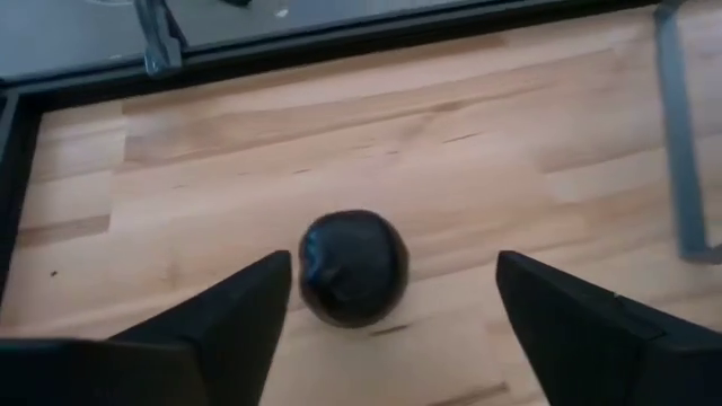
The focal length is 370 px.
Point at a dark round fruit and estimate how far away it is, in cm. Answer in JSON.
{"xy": [352, 268], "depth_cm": 16.3}
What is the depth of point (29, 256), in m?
0.213
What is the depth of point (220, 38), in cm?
27.9
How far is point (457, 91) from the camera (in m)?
0.267
